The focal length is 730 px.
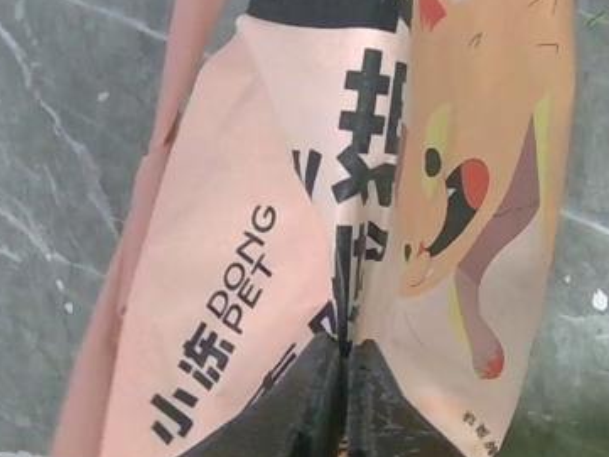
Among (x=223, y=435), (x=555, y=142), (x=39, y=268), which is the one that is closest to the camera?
(x=223, y=435)

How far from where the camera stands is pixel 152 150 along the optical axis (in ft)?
1.001

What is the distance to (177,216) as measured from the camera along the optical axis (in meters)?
0.199

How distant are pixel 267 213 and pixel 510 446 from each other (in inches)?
6.68

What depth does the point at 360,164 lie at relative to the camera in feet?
0.423

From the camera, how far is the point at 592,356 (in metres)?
0.280

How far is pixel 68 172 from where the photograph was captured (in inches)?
13.08

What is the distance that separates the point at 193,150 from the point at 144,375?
0.061 meters

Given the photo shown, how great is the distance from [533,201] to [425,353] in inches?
2.75

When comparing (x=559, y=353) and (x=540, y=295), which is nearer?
(x=540, y=295)

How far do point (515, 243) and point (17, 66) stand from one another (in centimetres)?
23.4

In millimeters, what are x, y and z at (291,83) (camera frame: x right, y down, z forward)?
(-2, -27, 137)

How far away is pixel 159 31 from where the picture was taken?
12.68 inches

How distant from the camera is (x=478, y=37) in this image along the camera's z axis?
192 millimetres

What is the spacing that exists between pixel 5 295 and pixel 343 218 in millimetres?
255

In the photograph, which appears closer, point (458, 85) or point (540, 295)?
point (458, 85)

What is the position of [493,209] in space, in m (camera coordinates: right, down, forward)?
(0.058, -0.006, 0.220)

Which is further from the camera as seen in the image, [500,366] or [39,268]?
[39,268]

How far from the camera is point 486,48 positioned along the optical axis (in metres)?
0.196

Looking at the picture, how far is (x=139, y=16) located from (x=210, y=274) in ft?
0.575

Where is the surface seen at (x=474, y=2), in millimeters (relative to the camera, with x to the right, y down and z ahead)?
(44, -58, 187)

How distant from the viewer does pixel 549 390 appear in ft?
0.932

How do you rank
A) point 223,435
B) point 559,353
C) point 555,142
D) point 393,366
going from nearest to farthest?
point 223,435 < point 393,366 < point 555,142 < point 559,353
